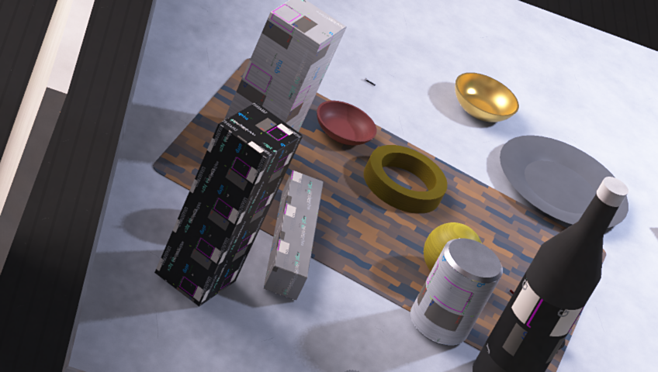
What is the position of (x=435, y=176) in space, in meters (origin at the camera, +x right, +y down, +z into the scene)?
(0.137, -0.012, 2.532)

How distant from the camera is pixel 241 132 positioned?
2.093m

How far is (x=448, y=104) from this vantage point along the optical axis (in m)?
2.731

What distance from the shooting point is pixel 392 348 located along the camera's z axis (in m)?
2.268

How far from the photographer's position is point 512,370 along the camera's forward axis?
224.2 cm

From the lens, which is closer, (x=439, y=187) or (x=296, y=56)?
(x=296, y=56)

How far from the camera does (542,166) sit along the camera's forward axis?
268.6 cm

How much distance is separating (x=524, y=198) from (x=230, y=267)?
558 millimetres

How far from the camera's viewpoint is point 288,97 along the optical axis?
2.376 metres

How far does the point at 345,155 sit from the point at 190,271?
1.361 ft

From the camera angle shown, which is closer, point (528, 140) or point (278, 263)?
point (278, 263)

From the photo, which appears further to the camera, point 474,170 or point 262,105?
point 474,170

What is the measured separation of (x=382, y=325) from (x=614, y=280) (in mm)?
399

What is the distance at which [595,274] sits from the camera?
2.174 meters

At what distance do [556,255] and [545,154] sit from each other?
55.3cm

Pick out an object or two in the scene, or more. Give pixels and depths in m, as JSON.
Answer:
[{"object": "box", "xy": [293, 235], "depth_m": 2.299}, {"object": "bowl", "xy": [345, 122], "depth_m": 2.588}]

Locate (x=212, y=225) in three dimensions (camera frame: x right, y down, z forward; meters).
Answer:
(-0.126, 0.043, 2.145)

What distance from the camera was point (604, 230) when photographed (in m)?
2.151
